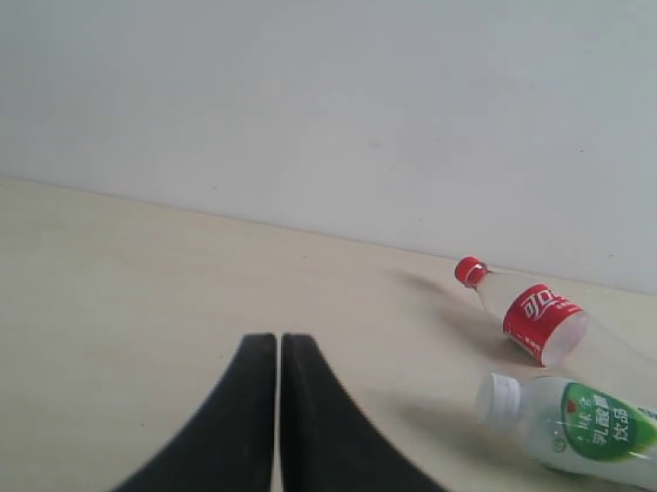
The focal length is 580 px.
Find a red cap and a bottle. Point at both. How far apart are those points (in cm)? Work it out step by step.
Red cap: at (470, 271), depth: about 61.5 cm
Bottle: at (569, 424), depth: about 37.8 cm
Gap across the image: about 8.0 cm
Depth gap = 61.5 - 37.8 = 23.7 cm
Total distance = sqrt(gap across the image^2 + depth gap^2) = sqrt(8.0^2 + 23.7^2) = 25.0 cm
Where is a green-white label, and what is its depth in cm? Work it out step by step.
Position in the image: (605, 430)
Edge pixels: (592, 459), (617, 399)
Size in the image = sqrt((617 - 592)^2 + (459 - 399)^2) = 65 px
Physical size: about 4.4 cm
Distance from the camera = focal length * physical size / size in the image = 580 * 4.4 / 65 = 39.3 cm
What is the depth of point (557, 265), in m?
0.74
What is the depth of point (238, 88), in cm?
62.7
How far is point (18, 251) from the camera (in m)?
0.54
